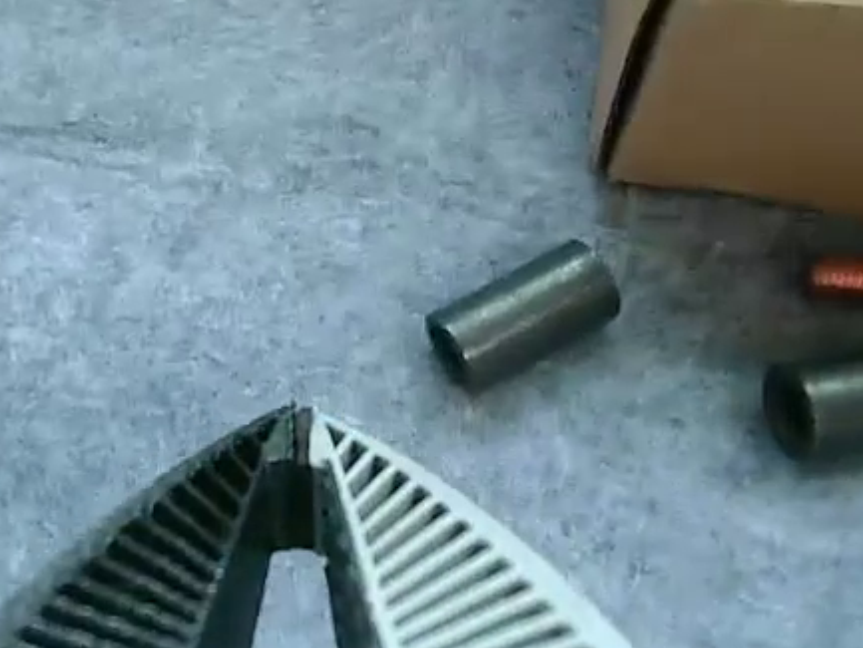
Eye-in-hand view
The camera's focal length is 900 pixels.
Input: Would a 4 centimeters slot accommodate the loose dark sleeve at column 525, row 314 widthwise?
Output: yes
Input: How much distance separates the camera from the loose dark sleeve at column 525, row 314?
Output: 16.7 centimeters
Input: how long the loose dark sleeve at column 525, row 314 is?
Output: 3.6 centimeters
